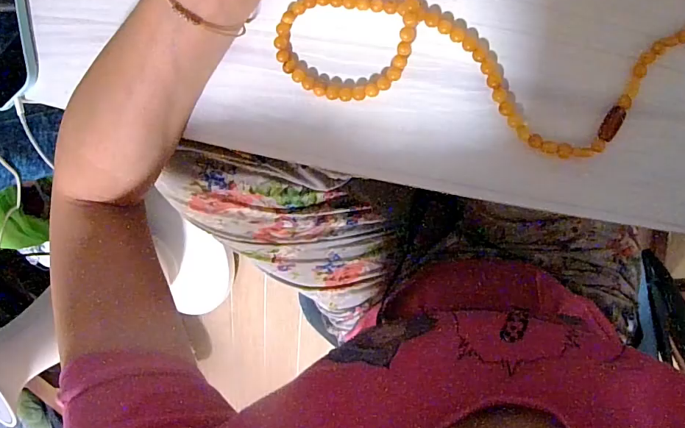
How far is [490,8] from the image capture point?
196 mm

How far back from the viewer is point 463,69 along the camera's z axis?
0.678 feet

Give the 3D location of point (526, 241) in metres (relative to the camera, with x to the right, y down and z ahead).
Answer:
(0.182, 0.032, 0.427)

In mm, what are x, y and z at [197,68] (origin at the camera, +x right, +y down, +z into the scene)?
(-81, -77, 229)

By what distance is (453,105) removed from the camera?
21.5cm

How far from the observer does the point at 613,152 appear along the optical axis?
0.195m

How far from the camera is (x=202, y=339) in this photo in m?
1.504

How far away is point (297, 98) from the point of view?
241 mm

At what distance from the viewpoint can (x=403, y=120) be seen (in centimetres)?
22.7

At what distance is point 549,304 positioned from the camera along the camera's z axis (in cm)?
41.2

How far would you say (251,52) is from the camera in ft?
0.794

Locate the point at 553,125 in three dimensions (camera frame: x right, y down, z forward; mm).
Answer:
(103, -42, 201)
